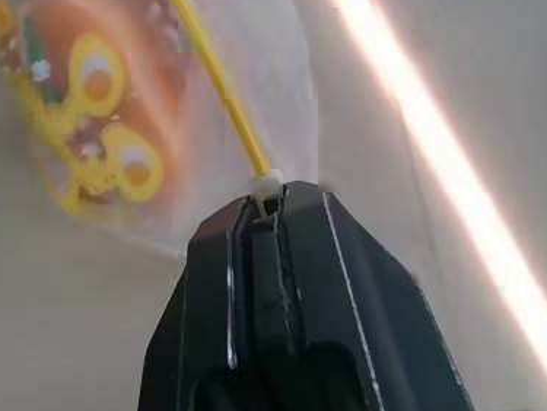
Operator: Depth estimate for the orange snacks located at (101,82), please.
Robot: It's roughly 15.7 cm from the lens.
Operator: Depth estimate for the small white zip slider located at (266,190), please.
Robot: It's roughly 9.6 cm from the lens.
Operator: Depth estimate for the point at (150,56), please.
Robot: It's roughly 15.9 cm from the lens.
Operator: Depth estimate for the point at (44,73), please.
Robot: It's roughly 15.7 cm from the lens.
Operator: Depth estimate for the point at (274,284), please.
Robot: It's roughly 7.1 cm from the lens.
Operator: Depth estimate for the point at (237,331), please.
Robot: It's roughly 6.6 cm from the lens.
